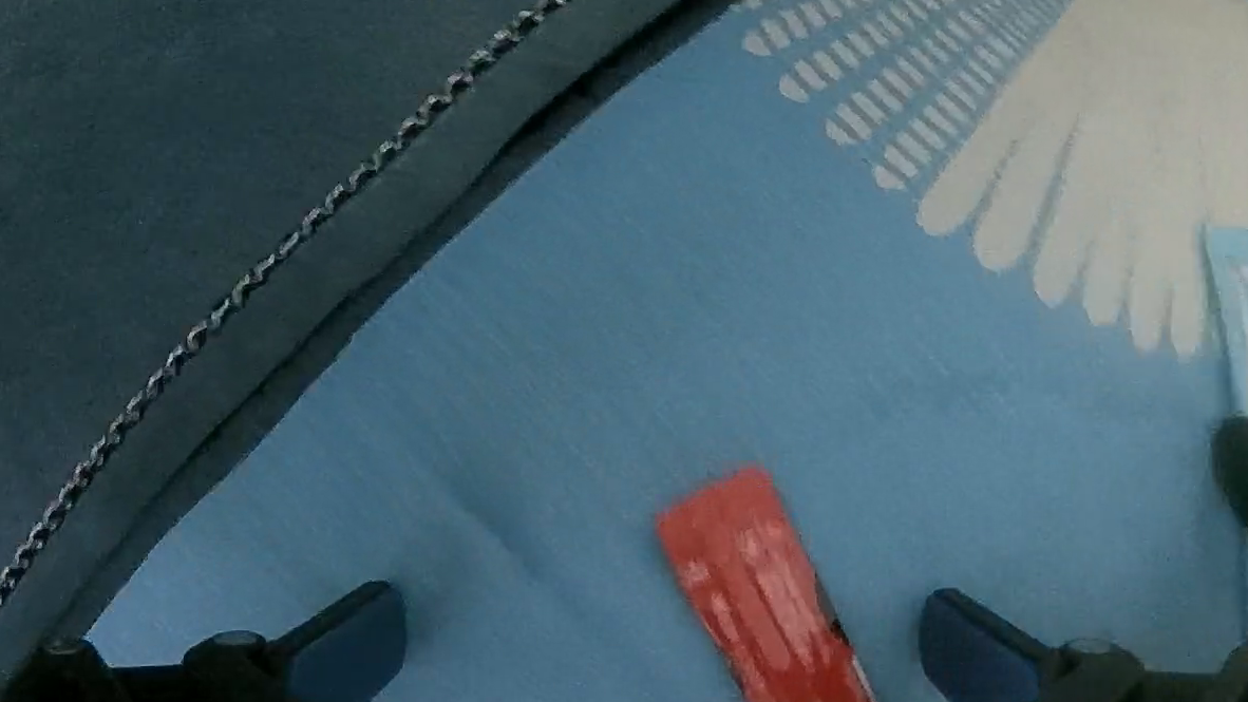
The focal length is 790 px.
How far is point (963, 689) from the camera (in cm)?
12.7
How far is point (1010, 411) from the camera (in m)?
0.17
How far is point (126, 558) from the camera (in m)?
0.15
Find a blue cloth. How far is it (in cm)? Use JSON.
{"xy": [688, 354], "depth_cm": 17.1}
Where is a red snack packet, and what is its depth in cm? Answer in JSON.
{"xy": [774, 629], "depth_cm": 15.5}
